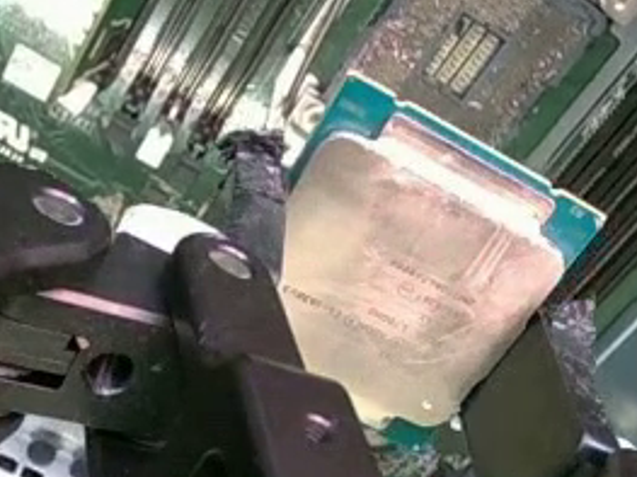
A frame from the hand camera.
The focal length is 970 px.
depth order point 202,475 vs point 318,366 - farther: point 318,366
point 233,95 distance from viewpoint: 27 cm
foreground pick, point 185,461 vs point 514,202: point 185,461
